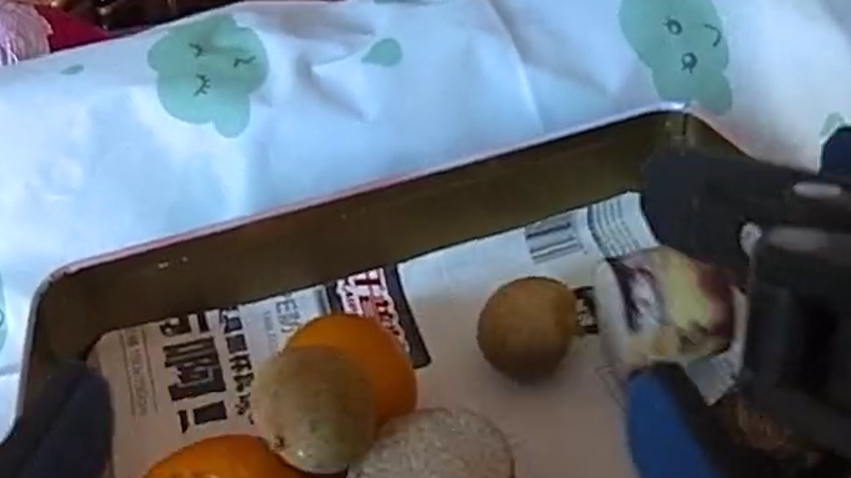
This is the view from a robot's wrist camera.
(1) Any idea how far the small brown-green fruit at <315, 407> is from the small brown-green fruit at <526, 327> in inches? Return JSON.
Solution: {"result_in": 2.8}
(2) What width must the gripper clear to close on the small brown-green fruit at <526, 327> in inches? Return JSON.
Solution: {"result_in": 1.0}
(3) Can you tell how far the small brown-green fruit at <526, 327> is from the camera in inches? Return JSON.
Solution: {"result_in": 7.6}
